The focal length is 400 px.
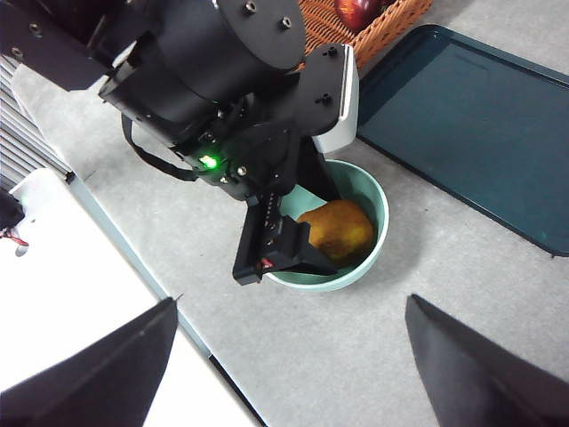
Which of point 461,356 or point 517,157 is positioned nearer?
point 461,356

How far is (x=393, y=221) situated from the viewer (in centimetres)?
36.9

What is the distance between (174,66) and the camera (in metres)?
0.186

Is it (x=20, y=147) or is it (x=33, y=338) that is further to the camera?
(x=20, y=147)

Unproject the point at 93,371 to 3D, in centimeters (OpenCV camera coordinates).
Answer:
(-4.0, 3.2, 8.0)

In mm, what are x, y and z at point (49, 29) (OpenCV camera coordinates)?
(-106, -80, 175)

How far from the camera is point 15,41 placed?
17.9 cm

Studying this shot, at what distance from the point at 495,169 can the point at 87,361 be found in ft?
1.197

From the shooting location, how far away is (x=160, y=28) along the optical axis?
0.180 metres

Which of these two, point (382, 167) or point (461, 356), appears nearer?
point (461, 356)

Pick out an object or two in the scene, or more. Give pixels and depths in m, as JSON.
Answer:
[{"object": "desk", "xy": [462, 294], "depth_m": 0.325}, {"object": "dark tray", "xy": [480, 134], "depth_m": 0.382}]

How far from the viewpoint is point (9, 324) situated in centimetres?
43.4

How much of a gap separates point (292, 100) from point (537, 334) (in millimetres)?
248

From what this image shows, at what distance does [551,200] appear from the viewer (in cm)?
33.6

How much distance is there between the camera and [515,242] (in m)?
0.332

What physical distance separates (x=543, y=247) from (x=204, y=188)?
328 mm

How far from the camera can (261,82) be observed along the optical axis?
202 millimetres

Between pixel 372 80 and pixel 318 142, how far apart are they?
242 millimetres
